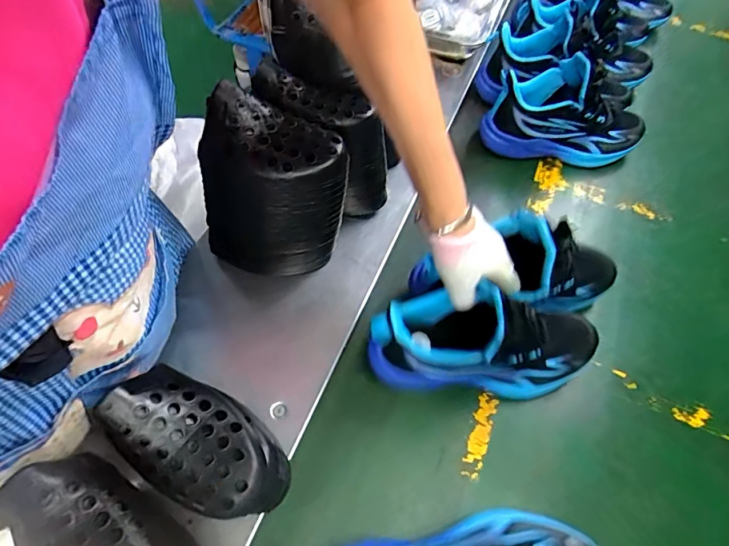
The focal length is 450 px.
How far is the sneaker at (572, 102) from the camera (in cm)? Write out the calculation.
Edges: (479, 124), (645, 124)
Real size parallel to the image plane: about 25.2 cm
Apparent size = 645 - 479 = 166 px
Distance = focal length * real size / apparent size = 450 * 25.2 / 166 = 68.3 cm
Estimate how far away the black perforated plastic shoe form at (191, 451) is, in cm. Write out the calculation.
Edges: (131, 379), (265, 512)
Real size parallel to the image plane: about 15.5 cm
Apparent size = sqrt((265 - 131)^2 + (512 - 379)^2) = 189 px
Distance = focal length * real size / apparent size = 450 * 15.5 / 189 = 36.9 cm
